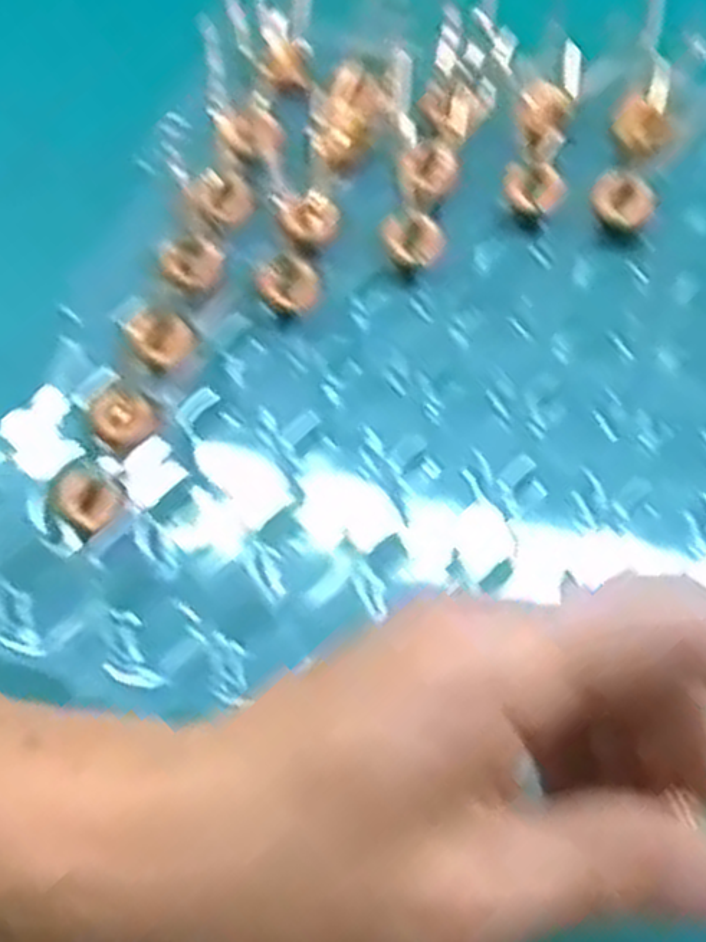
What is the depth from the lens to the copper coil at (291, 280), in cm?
41.0
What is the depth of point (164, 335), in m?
0.398
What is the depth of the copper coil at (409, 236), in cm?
41.8
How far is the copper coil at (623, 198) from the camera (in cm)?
41.7
